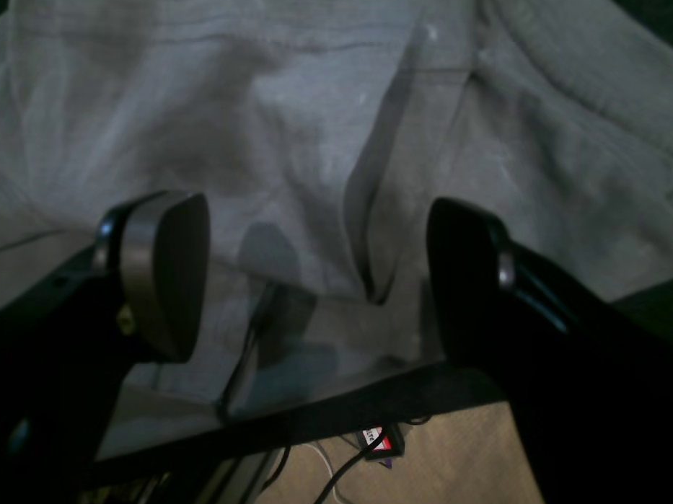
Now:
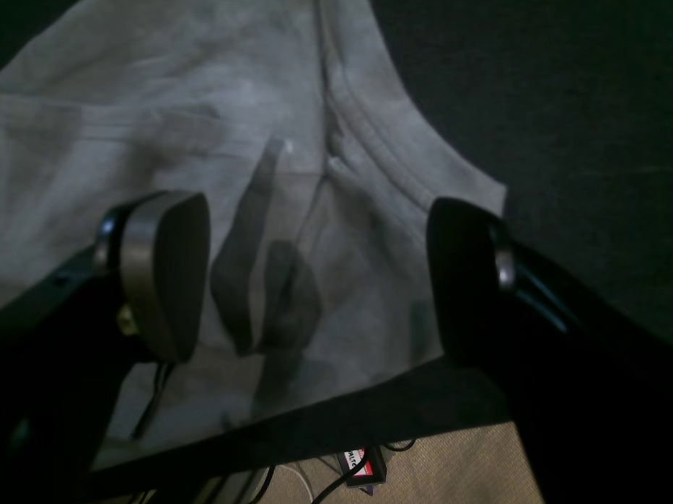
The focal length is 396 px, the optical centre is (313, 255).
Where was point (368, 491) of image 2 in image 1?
[387, 464]
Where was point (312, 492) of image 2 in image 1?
[331, 467]
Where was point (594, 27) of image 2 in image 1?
out of view
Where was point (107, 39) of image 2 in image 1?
out of view
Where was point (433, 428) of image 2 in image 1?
[452, 404]
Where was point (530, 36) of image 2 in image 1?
out of view
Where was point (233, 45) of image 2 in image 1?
out of view
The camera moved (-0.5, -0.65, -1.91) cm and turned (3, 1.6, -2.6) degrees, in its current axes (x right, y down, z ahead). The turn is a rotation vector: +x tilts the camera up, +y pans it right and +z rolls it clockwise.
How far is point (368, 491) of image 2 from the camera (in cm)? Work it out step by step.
Match in image 1: (387, 464)
Lens distortion: small
With the camera's turn undone = (387, 464) rotated by (-3, -1.6, 2.6) degrees = (367, 493)
Shift in y = 493 - 491 = 2 px, too small to triangulate
Estimated depth: about 95.8 cm
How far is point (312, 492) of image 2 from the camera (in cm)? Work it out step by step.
Match in image 1: (331, 467)
Lens distortion: small
With the camera's turn undone = (331, 467) rotated by (-3, -1.6, 2.6) degrees = (310, 495)
Shift in y = 495 - 492 = 3 px, too small to triangulate
Estimated depth: about 99.8 cm
